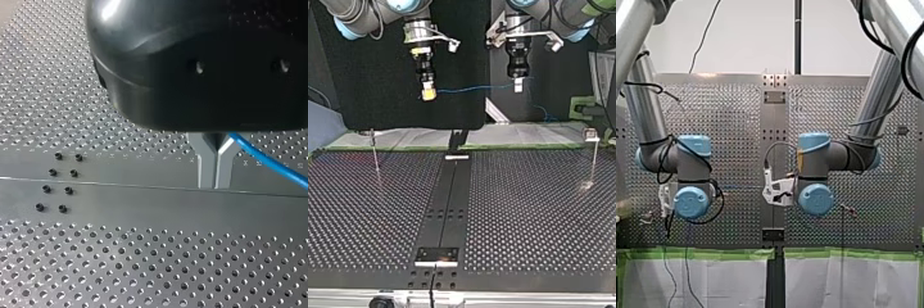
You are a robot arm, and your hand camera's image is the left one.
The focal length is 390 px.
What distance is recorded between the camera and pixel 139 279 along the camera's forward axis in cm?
45.7

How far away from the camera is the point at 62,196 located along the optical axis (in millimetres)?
541

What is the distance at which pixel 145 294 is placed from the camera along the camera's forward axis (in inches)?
17.48

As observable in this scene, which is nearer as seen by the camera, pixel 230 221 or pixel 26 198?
pixel 230 221

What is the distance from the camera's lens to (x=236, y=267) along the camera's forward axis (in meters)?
0.459

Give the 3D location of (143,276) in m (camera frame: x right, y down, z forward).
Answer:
(-0.013, 0.145, 0.459)

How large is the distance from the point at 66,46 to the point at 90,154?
0.949 feet

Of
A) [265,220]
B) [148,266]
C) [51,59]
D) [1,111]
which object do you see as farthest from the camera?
[51,59]

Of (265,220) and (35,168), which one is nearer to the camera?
(265,220)

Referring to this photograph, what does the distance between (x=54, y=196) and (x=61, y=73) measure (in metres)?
0.274

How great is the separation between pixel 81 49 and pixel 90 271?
18.14 inches

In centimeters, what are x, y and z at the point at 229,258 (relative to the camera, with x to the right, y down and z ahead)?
(9.2, 12.8, 46.8)

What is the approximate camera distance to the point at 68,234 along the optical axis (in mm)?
502

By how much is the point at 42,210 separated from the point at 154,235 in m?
0.153

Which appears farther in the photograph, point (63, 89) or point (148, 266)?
point (63, 89)

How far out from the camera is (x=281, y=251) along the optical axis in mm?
470

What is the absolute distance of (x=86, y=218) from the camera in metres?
0.516

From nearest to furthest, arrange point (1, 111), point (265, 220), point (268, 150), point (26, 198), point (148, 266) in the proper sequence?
point (148, 266), point (265, 220), point (26, 198), point (268, 150), point (1, 111)

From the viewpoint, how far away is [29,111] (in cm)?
66.0

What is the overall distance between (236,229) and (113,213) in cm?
16.3

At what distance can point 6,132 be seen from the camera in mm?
629

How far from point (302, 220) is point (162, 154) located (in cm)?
21.9

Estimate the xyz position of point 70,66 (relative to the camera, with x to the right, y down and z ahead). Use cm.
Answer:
(-15.3, -16.1, 73.8)
